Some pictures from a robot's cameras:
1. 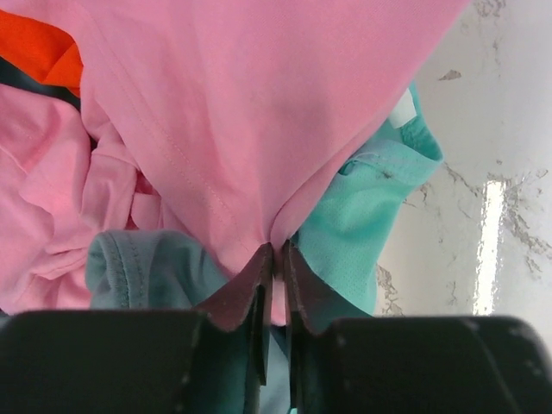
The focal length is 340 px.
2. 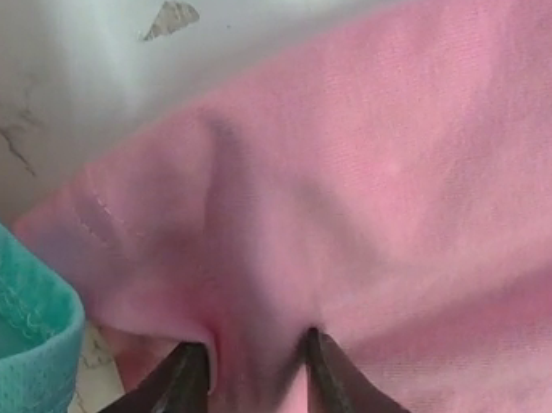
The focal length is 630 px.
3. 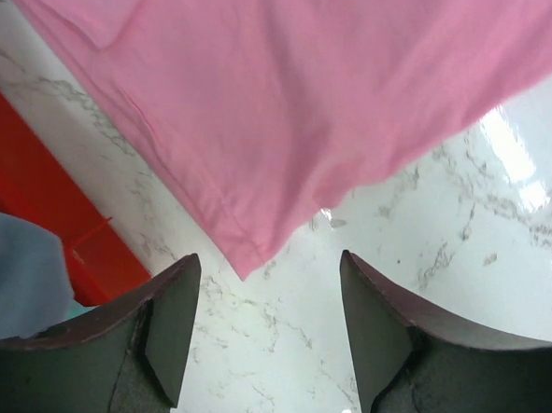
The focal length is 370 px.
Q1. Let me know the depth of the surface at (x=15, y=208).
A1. 7.3 in

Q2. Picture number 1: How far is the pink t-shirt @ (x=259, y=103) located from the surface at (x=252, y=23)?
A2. 1.2 in

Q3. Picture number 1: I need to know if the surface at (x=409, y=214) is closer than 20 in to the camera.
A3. yes

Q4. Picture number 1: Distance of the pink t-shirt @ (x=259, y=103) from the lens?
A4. 5.5 in

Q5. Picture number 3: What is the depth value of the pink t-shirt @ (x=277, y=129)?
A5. 9.1 in

